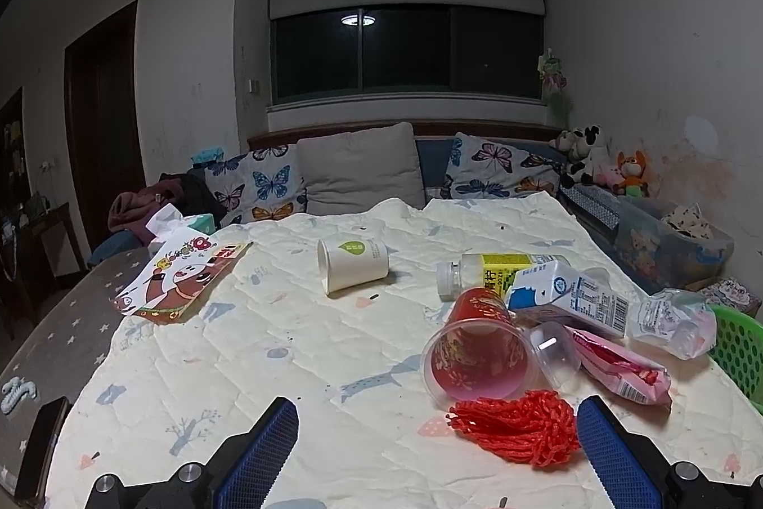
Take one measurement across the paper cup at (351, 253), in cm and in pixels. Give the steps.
Physical size ≈ 6.3 cm
Endpoints: (348, 236), (358, 284)
Apparent size = √((358 - 348)² + (284 - 236)²) = 49 px
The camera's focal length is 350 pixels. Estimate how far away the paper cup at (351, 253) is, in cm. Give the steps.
Distance = focal length × physical size / apparent size = 350 × 6.3 / 49 = 45.0 cm
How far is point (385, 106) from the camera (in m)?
2.149
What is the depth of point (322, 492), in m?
0.215
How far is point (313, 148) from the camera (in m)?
1.555
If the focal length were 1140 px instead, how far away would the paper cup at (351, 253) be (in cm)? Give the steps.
Distance = focal length × physical size / apparent size = 1140 × 6.3 / 49 = 146.6 cm
